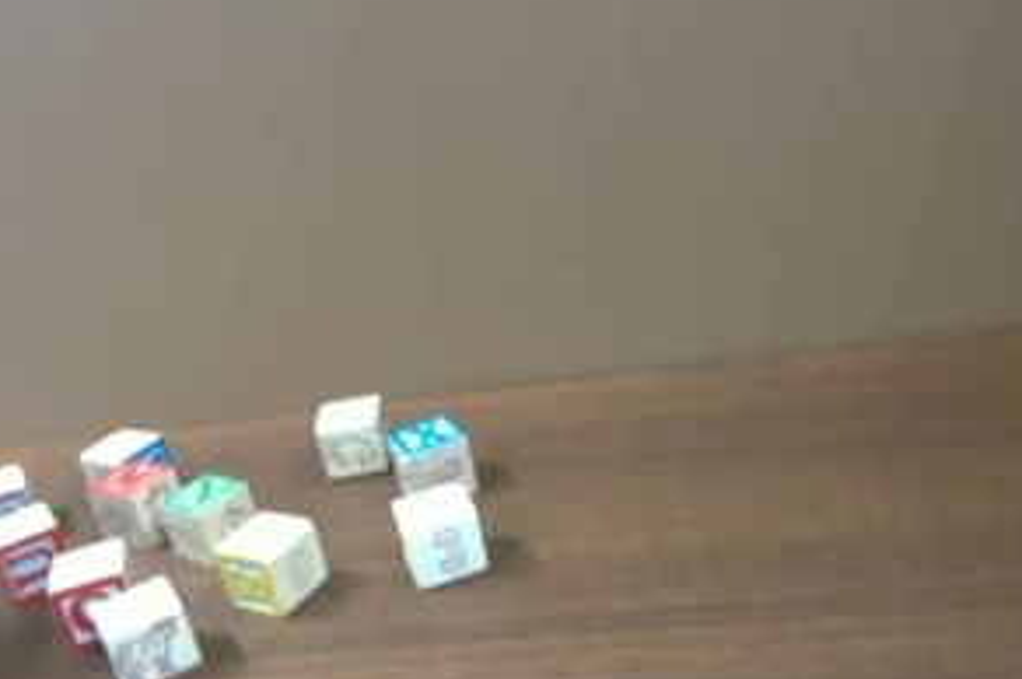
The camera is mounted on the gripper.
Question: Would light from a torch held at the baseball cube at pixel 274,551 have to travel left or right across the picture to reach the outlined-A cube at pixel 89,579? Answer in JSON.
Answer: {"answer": "left"}

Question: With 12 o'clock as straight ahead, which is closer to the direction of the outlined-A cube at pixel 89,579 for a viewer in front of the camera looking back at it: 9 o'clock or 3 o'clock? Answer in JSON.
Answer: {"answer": "3 o'clock"}

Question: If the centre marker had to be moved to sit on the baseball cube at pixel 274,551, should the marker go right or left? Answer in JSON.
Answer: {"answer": "left"}

